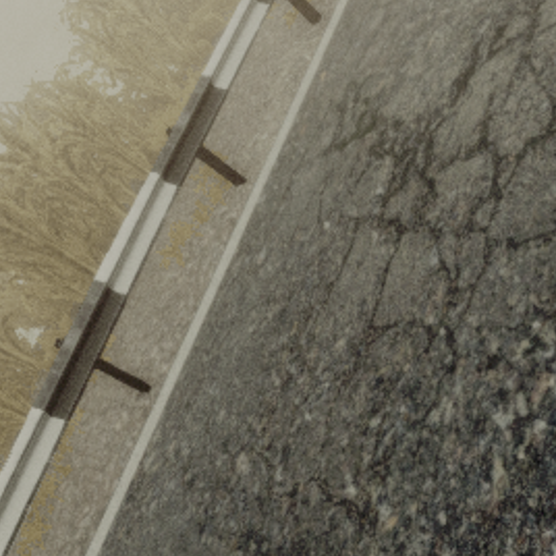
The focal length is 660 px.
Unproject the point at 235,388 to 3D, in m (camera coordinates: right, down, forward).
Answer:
(-0.31, 0.70, 4.62)

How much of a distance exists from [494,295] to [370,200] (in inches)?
49.6

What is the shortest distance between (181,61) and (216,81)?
11.6 feet

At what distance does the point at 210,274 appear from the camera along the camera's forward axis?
19.0ft

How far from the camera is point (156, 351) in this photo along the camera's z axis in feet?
19.3

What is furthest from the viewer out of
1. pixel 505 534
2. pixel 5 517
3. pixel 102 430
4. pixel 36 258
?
pixel 36 258

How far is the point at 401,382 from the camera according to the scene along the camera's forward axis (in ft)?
12.0

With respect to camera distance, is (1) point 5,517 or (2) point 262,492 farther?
(1) point 5,517

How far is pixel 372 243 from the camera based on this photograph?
4297 millimetres

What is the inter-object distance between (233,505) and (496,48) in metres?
3.25

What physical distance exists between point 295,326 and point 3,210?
10.7 ft

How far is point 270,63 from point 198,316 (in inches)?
125

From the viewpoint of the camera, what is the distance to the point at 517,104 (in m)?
3.95

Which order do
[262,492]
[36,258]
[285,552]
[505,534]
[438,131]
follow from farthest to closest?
1. [36,258]
2. [438,131]
3. [262,492]
4. [285,552]
5. [505,534]

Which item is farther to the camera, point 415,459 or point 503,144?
point 503,144

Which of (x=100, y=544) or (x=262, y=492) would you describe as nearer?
(x=262, y=492)

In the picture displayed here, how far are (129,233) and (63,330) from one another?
7.24ft

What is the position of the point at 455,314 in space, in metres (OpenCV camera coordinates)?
(0.88, 0.15, 3.61)

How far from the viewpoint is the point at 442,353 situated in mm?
3558

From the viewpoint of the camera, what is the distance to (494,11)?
448 cm

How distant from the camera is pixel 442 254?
12.6 feet

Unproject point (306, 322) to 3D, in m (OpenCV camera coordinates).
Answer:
(0.16, 0.25, 4.41)

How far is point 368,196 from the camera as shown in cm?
454
